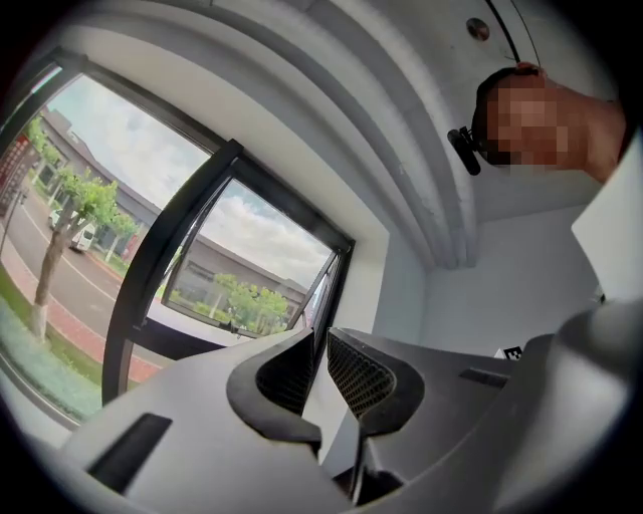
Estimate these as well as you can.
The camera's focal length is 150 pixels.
Of pixel [290, 288] and pixel [226, 226], the one farther from the camera is pixel [290, 288].
The distance from pixel [434, 134] to pixel [290, 288] is 47.1 in.
Measured from the camera, pixel [281, 222] is 35.1 in away.
The straight-line distance between pixel [281, 222] and pixel [272, 171] is 11.8 in.
